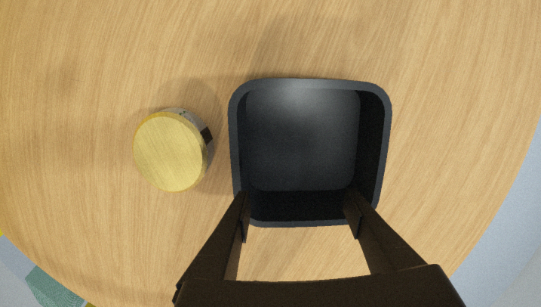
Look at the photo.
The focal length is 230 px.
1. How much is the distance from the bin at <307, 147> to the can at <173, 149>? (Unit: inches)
distance from the bin at <307, 147> to the can at <173, 149> is roughly 5.3 inches
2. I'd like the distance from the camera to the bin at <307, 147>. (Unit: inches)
From the lens, the bin at <307, 147> is about 9.5 inches away.
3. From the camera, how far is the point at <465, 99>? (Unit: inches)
Along the camera's viewing axis, the point at <465, 99> is 8.6 inches out.
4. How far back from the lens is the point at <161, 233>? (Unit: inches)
The camera is separated from the point at <161, 233> by 11.3 inches.
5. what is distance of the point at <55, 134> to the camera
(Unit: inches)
The estimated depth of the point at <55, 134> from the camera is 9.6 inches.
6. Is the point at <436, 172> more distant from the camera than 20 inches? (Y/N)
N
